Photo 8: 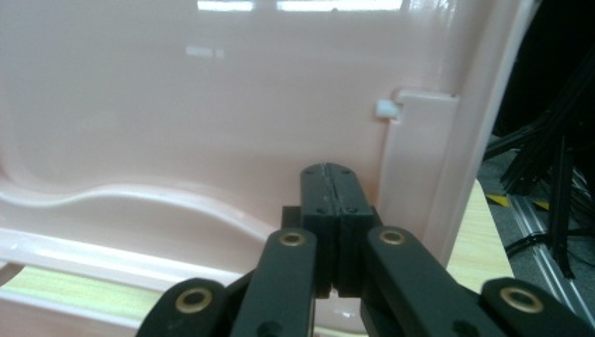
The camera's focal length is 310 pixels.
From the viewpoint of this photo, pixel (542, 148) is 100.5 cm away.
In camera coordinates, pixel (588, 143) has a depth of 103.2 cm.
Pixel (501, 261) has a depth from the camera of 27.7 cm.
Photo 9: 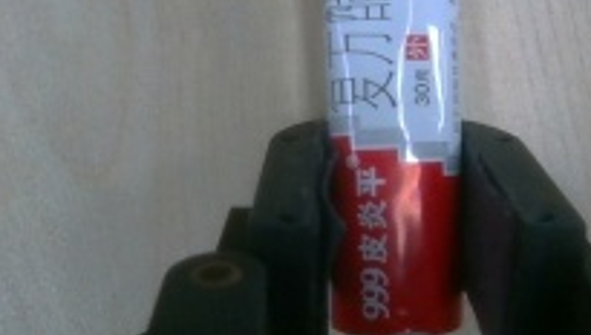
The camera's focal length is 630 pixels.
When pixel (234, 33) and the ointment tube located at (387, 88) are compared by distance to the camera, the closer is the ointment tube located at (387, 88).
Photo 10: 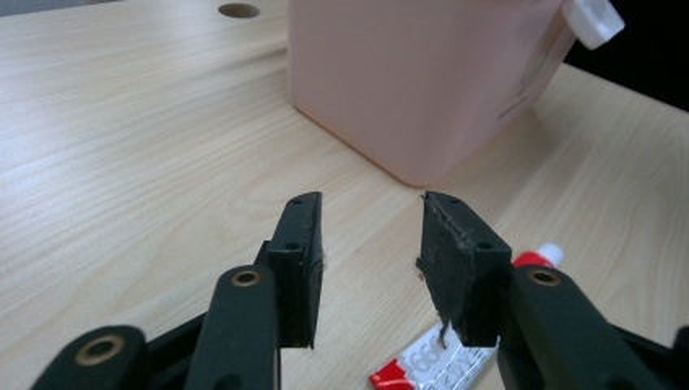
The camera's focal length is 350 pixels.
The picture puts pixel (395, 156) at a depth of 23.3 cm.
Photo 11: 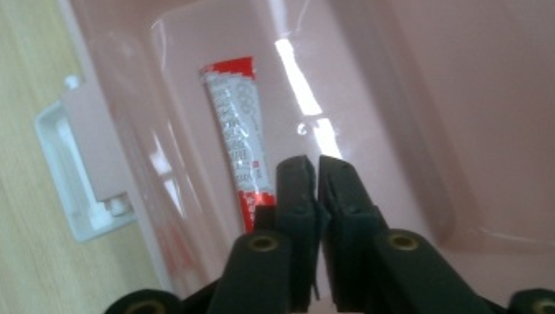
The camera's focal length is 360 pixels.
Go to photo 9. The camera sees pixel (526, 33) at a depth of 11.1 cm.
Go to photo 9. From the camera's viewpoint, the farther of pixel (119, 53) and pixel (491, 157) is pixel (119, 53).
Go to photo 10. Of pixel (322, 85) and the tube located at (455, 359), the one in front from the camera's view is the tube located at (455, 359).
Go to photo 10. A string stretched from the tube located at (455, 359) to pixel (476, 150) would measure 17.6 cm.
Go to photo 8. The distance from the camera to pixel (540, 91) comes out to 102.4 cm.
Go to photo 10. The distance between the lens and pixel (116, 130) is 24.1 cm.
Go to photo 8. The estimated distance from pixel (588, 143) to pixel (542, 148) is 18.0 cm.
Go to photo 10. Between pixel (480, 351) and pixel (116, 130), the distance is 25.9 cm.
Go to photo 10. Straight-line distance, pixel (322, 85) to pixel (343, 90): 2.1 cm.
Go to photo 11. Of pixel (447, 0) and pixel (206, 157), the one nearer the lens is pixel (447, 0).
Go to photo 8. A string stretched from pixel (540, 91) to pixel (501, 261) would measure 104.2 cm.
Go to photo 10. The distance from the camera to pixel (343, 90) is 23.6 cm.
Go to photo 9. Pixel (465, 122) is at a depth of 11.2 cm.
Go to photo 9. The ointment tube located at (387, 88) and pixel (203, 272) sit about 3.5 cm from each other.
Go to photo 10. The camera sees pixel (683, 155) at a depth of 32.5 cm.
